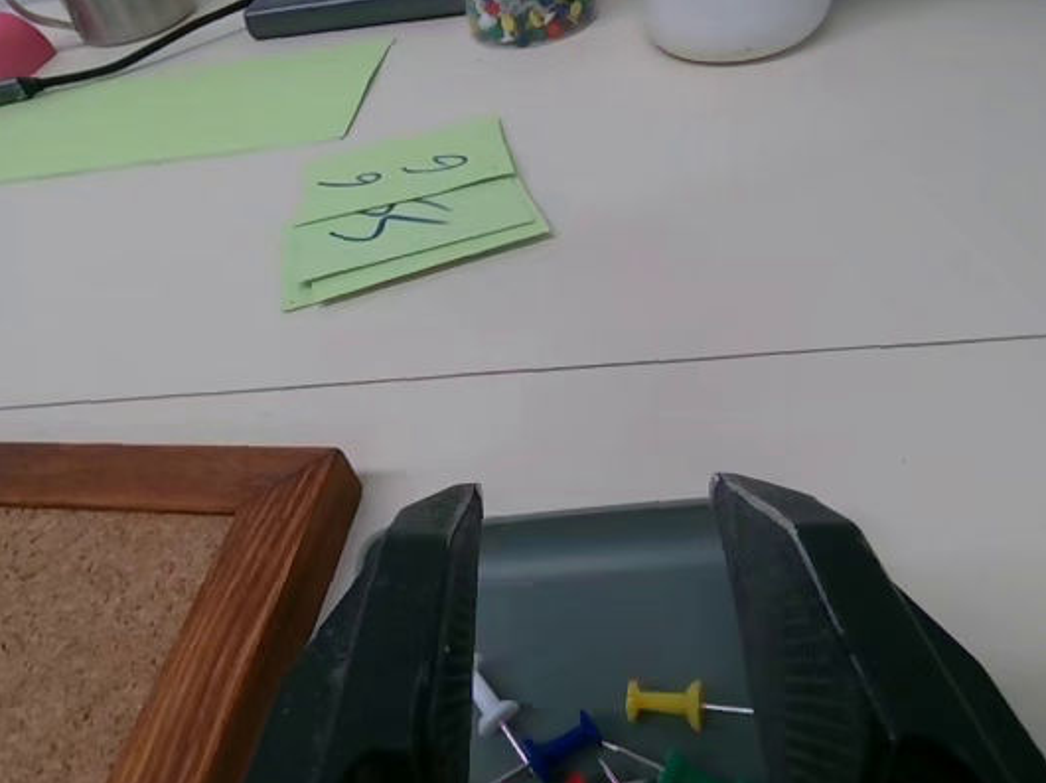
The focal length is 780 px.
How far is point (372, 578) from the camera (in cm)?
7.1
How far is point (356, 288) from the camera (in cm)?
24.0
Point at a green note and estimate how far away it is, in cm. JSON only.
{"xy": [460, 156], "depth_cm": 28.5}
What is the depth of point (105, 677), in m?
0.150
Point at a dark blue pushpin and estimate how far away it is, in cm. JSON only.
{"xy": [547, 754], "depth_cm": 13.2}
